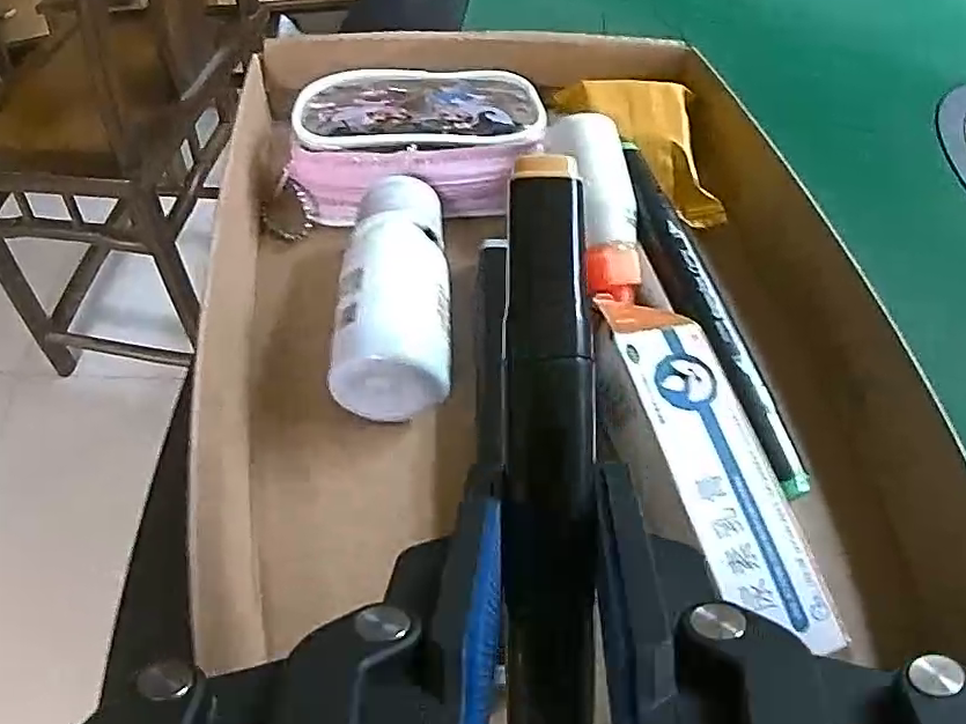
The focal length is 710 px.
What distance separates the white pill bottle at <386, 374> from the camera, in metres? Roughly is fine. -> 0.19
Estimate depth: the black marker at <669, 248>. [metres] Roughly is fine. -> 0.24
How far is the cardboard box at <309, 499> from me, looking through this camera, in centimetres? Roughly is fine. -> 19
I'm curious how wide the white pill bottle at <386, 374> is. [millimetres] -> 33
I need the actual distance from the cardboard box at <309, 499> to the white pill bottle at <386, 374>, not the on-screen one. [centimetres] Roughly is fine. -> 4
